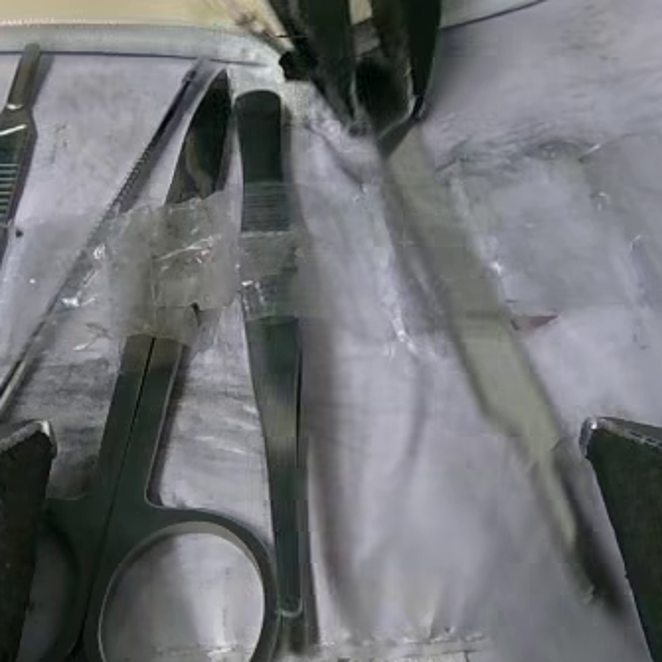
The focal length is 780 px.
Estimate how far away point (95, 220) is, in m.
0.12
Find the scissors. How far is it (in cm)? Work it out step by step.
Location: (107, 524)
Opposite edges: (47, 505), (268, 549)
Span in the image = √((268 − 47)² + (549 − 505)²) = 225 px
True span ≈ 2.7 cm
Distance = focal length × true span ÷ span in the image = 780 × 2.7 ÷ 225 = 9.4 cm
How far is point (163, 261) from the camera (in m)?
0.12
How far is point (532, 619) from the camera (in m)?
0.08
